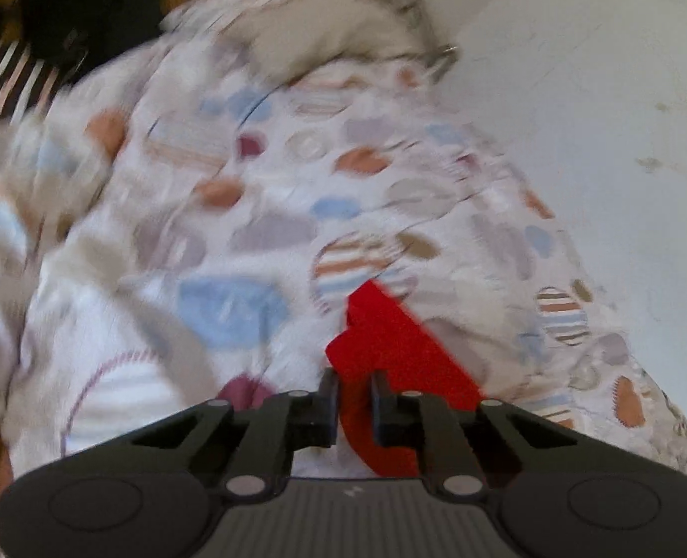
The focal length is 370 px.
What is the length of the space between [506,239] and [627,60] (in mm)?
1291

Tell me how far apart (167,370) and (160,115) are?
0.276 metres

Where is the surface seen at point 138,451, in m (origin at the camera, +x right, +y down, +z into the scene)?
(-0.043, 0.036, 0.063)

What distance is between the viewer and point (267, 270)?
23.2 centimetres

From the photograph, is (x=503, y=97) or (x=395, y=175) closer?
(x=395, y=175)

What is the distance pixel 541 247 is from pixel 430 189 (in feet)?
0.629

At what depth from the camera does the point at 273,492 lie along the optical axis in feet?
0.182

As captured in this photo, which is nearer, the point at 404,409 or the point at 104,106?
the point at 404,409

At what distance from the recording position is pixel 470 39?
51.07 inches

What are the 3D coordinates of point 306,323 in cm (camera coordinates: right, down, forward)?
(-2.1, 2.5, 20.4)

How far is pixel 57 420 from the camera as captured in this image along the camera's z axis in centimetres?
11.2

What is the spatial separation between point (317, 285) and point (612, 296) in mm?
1183

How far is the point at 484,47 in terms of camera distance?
1260 millimetres

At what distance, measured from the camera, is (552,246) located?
436 mm

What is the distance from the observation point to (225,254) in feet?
0.780

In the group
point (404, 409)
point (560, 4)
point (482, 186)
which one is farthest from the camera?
point (560, 4)

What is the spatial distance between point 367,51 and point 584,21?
127.0 cm

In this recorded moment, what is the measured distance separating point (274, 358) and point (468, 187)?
0.309m

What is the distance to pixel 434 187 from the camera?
34.6 centimetres

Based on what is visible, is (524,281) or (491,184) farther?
(491,184)

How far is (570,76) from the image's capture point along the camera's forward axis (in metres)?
1.049

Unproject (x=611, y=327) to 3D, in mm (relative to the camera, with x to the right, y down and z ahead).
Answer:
(336, 59, 373)

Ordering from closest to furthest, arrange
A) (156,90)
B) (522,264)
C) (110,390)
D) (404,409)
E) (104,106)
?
(404,409) → (110,390) → (104,106) → (156,90) → (522,264)
